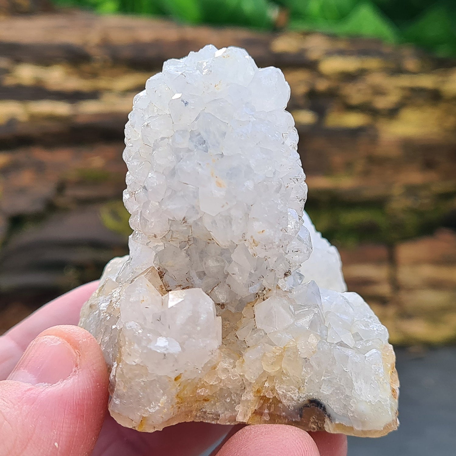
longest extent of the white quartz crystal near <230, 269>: 6.7cm
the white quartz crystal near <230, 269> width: 4.7cm
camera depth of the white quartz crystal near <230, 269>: 12.9cm
